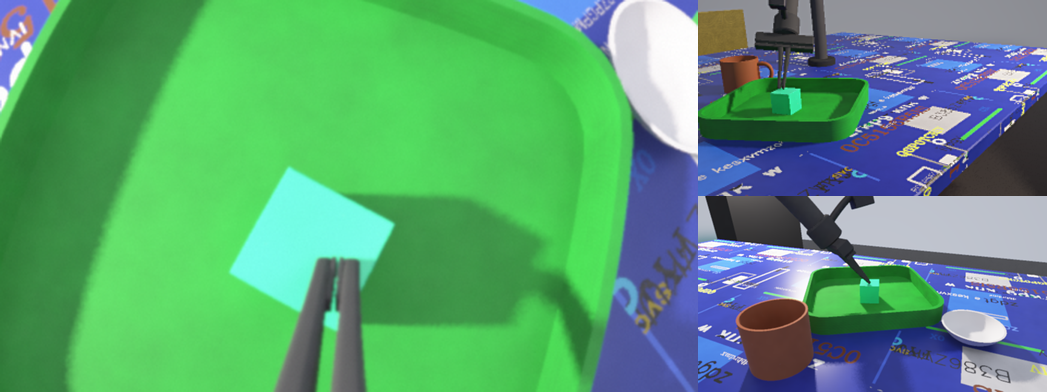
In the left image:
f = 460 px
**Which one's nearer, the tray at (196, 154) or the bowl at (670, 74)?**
The tray

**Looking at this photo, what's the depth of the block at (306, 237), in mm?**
155 millimeters

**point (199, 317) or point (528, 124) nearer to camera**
Point (199, 317)

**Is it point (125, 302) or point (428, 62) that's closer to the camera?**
Point (125, 302)

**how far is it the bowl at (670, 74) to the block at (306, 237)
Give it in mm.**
246 millimeters

